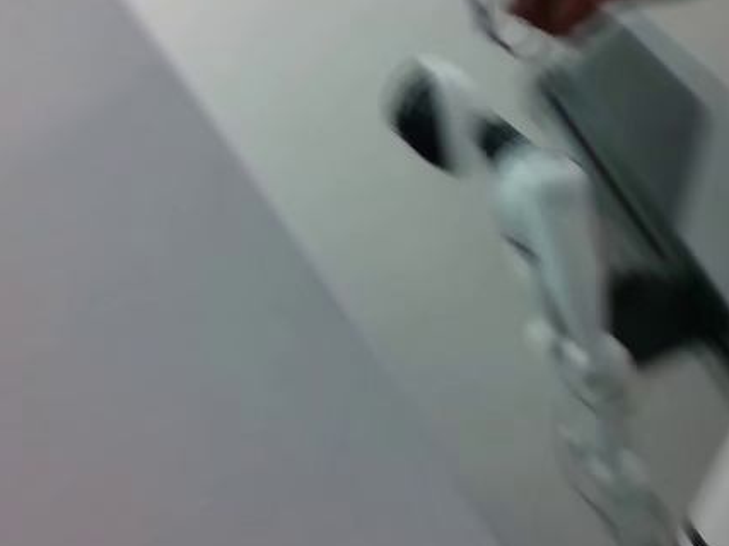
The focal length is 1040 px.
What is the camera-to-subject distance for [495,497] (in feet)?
6.995

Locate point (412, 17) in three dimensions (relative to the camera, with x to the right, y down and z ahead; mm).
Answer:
(99, -529, 2140)

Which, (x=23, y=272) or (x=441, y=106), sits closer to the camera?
(x=23, y=272)

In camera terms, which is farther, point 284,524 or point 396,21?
point 396,21

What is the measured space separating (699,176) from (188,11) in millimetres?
1047

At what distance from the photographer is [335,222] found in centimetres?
210.5

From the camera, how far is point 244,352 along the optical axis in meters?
0.754

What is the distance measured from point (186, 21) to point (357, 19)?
0.349 meters

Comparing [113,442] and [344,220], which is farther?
[344,220]

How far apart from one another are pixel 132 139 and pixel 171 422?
0.206m

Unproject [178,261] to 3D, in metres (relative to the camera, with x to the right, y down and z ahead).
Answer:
(-0.134, -0.008, 0.748)

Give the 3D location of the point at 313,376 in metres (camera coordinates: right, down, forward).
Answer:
(-0.037, 0.075, 0.758)

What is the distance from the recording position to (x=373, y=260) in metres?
2.110

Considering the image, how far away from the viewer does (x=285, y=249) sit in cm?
75.9

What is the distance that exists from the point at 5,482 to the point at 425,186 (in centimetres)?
147.2

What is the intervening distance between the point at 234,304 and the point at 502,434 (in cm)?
146.2

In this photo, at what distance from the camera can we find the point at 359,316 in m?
2.110

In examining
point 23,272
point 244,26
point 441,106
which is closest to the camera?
point 23,272

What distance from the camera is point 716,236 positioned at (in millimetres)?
1624

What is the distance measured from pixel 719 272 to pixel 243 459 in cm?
107.5

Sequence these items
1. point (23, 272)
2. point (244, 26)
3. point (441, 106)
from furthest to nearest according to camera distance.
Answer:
point (244, 26) → point (441, 106) → point (23, 272)

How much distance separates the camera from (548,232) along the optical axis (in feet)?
4.749

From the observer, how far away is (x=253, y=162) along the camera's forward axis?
6.873ft
